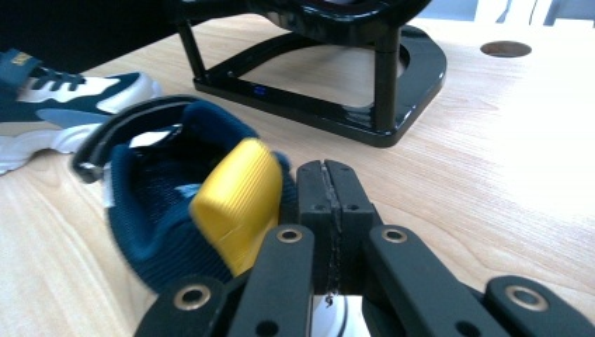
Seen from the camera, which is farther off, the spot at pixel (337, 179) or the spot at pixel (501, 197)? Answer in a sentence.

My answer is the spot at pixel (501, 197).

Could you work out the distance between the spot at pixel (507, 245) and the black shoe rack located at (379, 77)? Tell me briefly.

About 13.2 centimetres apart.

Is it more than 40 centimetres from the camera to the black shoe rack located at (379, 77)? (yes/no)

No.

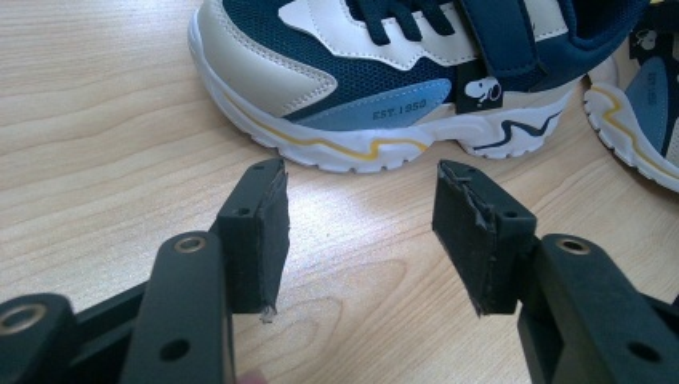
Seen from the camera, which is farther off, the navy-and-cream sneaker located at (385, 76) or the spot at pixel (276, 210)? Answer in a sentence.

My answer is the navy-and-cream sneaker located at (385, 76).

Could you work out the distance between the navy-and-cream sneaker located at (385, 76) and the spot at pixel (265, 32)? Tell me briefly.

About 5.1 centimetres apart.

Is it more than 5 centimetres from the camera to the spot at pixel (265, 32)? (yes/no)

Yes.

